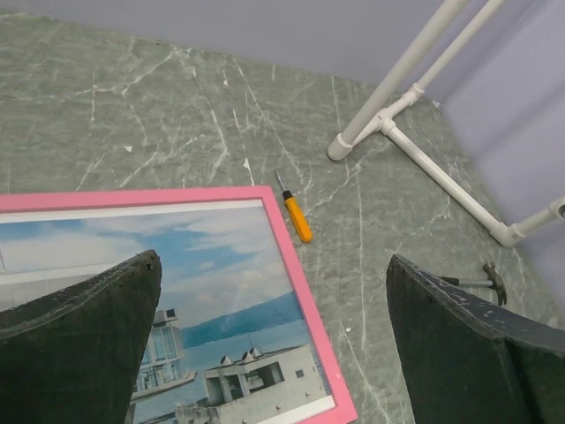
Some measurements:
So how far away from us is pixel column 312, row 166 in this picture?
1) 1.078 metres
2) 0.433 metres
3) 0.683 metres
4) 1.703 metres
3

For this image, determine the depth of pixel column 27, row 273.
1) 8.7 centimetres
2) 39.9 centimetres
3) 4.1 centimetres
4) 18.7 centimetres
2

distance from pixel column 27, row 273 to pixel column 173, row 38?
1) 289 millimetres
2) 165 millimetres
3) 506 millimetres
3

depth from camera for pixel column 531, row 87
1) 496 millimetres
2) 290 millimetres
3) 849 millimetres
3

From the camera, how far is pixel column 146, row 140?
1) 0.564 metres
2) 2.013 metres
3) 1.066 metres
1

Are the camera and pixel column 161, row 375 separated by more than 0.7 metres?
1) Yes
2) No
2

